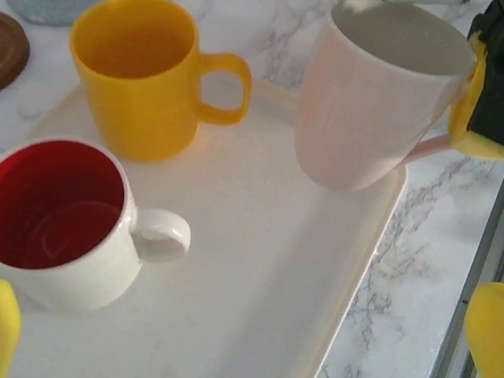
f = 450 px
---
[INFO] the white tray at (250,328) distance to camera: 28.8 centimetres
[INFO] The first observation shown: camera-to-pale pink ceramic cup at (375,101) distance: 22.1 centimetres
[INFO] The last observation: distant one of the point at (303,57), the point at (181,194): the point at (303,57)
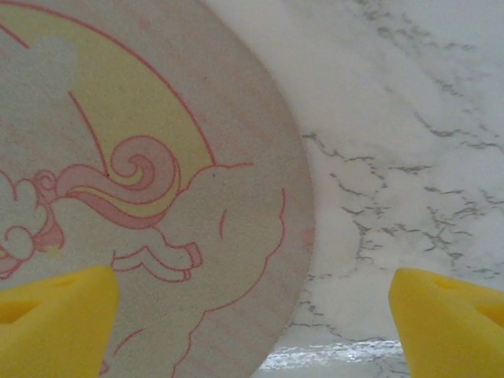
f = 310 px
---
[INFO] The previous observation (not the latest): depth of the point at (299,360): 28.0 centimetres
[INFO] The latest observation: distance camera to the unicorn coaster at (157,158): 10.2 centimetres
